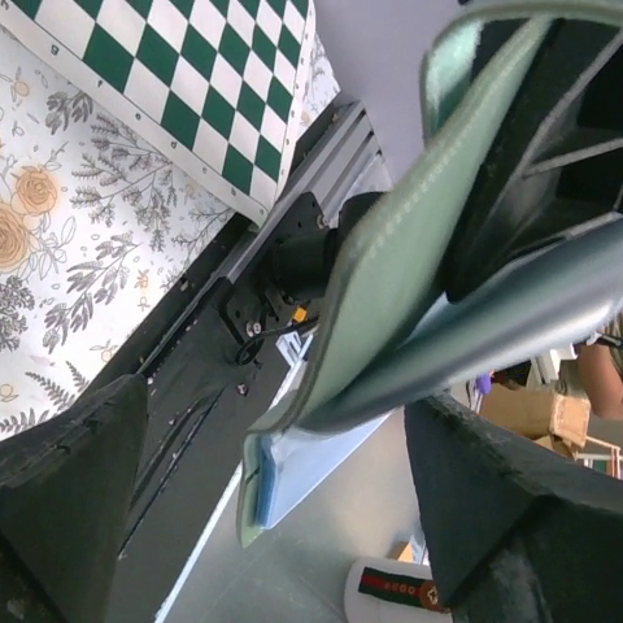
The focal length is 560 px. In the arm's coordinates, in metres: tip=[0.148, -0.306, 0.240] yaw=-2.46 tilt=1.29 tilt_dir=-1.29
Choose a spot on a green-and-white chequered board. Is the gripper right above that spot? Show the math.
Green-and-white chequered board: pixel (190, 65)
Spot straight below the gripper: (270, 387)
Error right in the image ~ 0.170 m, ignoring height (the point only appears left of the landing spot because of the viewpoint)
Error up in the image ~ 0.297 m
Image right, in the arm's axes = (cos(yaw), sin(yaw)) = (cos(-2.46), sin(-2.46)) = (-0.777, -0.630)
Image up, in the arm's axes = (-sin(yaw), cos(yaw)) = (0.630, -0.777)
Move = error right * image right + error up * image up = 0.170 * (-0.777, -0.630) + 0.297 * (0.630, -0.777) = (0.055, -0.338) m
Goal = tip + move = (0.148, -0.306) + (0.055, -0.338) = (0.203, -0.644) m
Distance to move = sqrt(0.055**2 + (-0.338)**2) = 0.342 m
Lined up (within 0.02 m)? 0.342 >= 0.02, so no
